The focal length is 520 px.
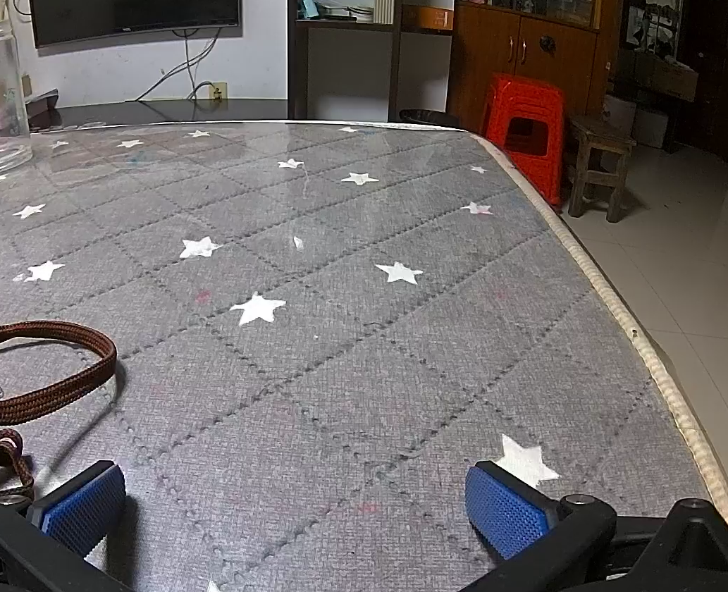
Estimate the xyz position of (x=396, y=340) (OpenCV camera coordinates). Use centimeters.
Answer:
(1.4, 1.8, 21.7)

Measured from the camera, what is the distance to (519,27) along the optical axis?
6.740 ft

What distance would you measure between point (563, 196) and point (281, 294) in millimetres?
2250

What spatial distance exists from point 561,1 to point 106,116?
2164 mm

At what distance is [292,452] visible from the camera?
16.1 cm

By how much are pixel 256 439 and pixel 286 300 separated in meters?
0.084

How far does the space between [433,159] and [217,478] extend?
34.5 centimetres

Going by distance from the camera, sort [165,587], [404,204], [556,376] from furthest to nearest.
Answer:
[404,204], [556,376], [165,587]

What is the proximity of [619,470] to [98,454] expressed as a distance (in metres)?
0.180

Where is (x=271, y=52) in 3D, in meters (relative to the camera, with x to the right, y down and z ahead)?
(-0.384, -1.101, 2.154)

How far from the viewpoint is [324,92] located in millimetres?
2106

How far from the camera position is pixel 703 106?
3762mm

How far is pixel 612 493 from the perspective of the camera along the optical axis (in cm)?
15.5

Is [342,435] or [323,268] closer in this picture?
[342,435]

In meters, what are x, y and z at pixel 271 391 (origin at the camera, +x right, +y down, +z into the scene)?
(-0.033, 0.034, 0.184)

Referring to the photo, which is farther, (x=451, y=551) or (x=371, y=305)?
(x=371, y=305)

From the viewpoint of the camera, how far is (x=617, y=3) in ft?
6.572

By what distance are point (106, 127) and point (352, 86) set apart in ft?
5.804

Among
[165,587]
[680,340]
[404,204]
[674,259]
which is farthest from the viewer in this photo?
[674,259]

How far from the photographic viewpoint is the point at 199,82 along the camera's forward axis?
2.213m

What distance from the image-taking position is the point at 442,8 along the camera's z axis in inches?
76.61

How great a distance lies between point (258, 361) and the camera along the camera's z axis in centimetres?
19.8

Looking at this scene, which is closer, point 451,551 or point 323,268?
point 451,551
